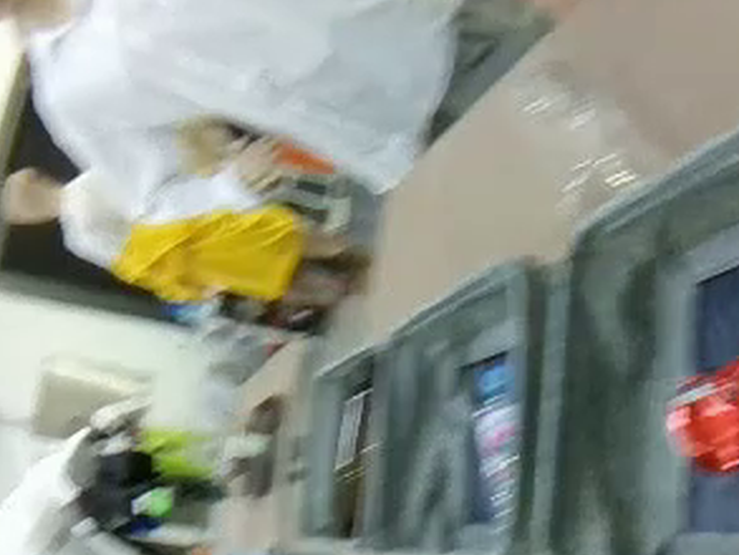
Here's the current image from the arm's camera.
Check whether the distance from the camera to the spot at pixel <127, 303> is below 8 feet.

No

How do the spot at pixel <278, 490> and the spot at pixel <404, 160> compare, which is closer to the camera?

spot at pixel <404, 160>

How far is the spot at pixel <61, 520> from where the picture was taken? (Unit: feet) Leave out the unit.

3.6

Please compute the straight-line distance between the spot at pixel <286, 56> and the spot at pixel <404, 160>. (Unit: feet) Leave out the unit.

0.9

